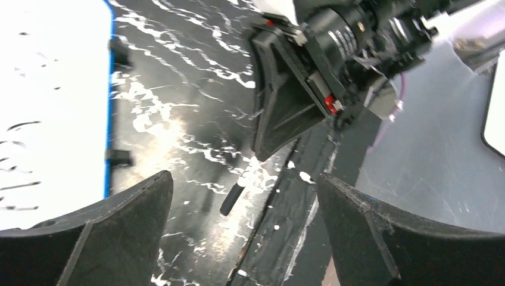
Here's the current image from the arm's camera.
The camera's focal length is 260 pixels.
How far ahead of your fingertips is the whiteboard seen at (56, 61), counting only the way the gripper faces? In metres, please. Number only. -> 0.156
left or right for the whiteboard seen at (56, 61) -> left
